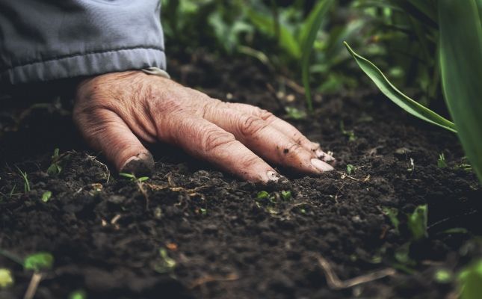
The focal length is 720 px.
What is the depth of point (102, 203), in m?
0.469
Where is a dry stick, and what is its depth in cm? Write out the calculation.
Location: (352, 281)
Edge pixels: (325, 275), (394, 274)
Size in the image = sqrt((394 - 325)^2 + (275 - 274)^2) = 69 px
Physical size: about 4.0 cm
Distance from the camera = focal length * physical size / size in the image = 720 * 4.0 / 69 = 41.7 cm
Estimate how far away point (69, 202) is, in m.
0.472
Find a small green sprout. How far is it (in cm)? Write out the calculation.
Location: (418, 223)
Edge pixels: (416, 240), (421, 205)
Size in the image = sqrt((421 - 416)^2 + (240 - 205)^2) = 35 px
Physical size: about 2.2 cm
Distance from the camera = focal length * physical size / size in the image = 720 * 2.2 / 35 = 45.3 cm
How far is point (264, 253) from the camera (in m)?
0.438
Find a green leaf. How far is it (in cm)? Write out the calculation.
Location: (398, 94)
Edge pixels: (344, 45), (455, 131)
Size in the image = sqrt((455 - 344)^2 + (131 - 45)^2) = 140 px
Physical size: about 9.6 cm
Distance from the camera = focal length * physical size / size in the image = 720 * 9.6 / 140 = 49.4 cm
